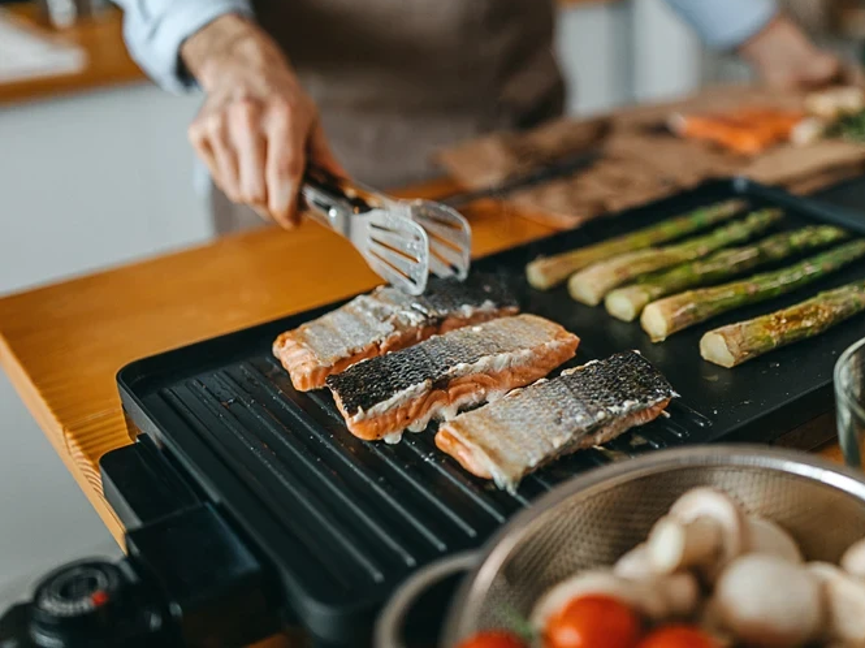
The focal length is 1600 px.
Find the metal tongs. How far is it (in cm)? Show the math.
Pixel: (392, 230)
Edges: (301, 188), (468, 267)
Size in pixels = sqrt((468 - 301)^2 + (267 - 188)^2) = 185 px
Actual size ≈ 12.2 cm
Depth = focal length * actual size / size in pixels = 1600 * 12.2 / 185 = 105.5 cm
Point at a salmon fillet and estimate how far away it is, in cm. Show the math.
Pixel: (448, 375)
Edges: (338, 409), (575, 336)
Size in pixels = sqrt((575 - 338)^2 + (409 - 336)^2) = 248 px
Actual size ≈ 14.8 cm
Depth = focal length * actual size / size in pixels = 1600 * 14.8 / 248 = 95.5 cm
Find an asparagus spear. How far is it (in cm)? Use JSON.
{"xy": [809, 315], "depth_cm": 103.1}
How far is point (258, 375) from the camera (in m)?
0.99
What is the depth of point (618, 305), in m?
1.06
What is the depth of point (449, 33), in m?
1.43
